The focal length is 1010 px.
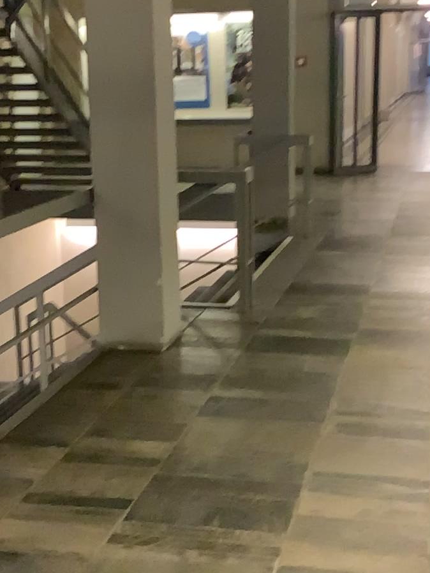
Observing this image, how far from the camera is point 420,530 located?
3.38 metres

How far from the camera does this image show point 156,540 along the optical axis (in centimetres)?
334

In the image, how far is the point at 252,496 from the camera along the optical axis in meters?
3.67

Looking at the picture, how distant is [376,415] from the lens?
4.40 metres

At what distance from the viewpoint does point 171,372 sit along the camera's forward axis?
4.92m

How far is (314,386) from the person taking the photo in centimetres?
473

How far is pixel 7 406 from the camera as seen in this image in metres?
4.59
